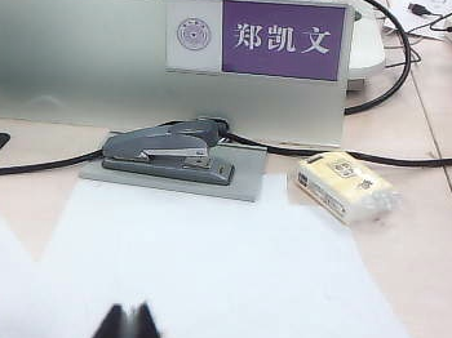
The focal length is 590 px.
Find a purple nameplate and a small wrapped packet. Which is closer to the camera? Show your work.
Purple nameplate: at (257, 36), depth ≈ 59.4 cm
Small wrapped packet: at (346, 187), depth ≈ 52.9 cm
Comparison: 52.9 < 59.4
Answer: small wrapped packet
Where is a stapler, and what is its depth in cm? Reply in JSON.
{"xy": [169, 152], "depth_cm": 58.3}
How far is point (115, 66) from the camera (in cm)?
65.3
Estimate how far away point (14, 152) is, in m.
0.65
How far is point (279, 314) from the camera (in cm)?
43.7
